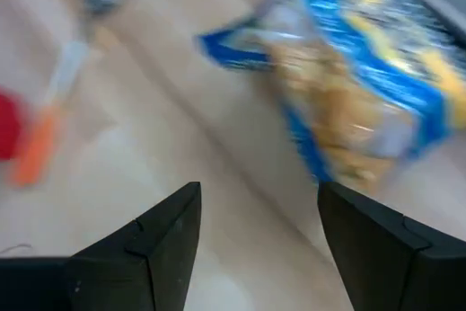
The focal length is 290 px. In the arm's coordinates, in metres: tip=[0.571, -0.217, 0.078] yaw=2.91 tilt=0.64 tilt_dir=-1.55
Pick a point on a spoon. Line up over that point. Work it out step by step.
Spoon: at (37, 150)
Where the gripper would land: (278, 208)
Offset right in the picture ≈ -0.169 m
Offset up in the picture ≈ 0.040 m
Picture right, in the arm's axes = (cos(yaw), sin(yaw)) = (cos(2.91), sin(2.91)) = (-0.973, 0.230)
Picture up, in the arm's axes = (-sin(yaw), cos(yaw)) = (-0.230, -0.973)
Move = offset right · picture right + offset up · picture up = -0.169 · (-0.973, 0.230) + 0.040 · (-0.230, -0.973) = (0.155, -0.078) m
New position = tip + move = (0.571, -0.217) + (0.155, -0.078) = (0.726, -0.295) m
Length of the move = √(0.155² + (-0.078)²) = 0.174 m
Lined up before moving (within 0.02 m)? 0.174 ≥ 0.02, so no
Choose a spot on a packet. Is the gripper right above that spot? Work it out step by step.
Packet: at (384, 86)
Where the gripper would land: (278, 208)
Offset right in the picture ≈ 0.056 m
Offset up in the picture ≈ 0.054 m
Picture right, in the arm's axes = (cos(yaw), sin(yaw)) = (cos(2.91), sin(2.91)) = (-0.973, 0.230)
Picture up, in the arm's axes = (-sin(yaw), cos(yaw)) = (-0.230, -0.973)
Move = offset right · picture right + offset up · picture up = 0.056 · (-0.973, 0.230) + 0.054 · (-0.230, -0.973) = (-0.067, -0.040) m
New position = tip + move = (0.571, -0.217) + (-0.067, -0.040) = (0.504, -0.257) m
Length of the move = √((-0.067)² + (-0.040)²) = 0.078 m
Lined up (within 0.02 m)? 0.078 ≥ 0.02, so no
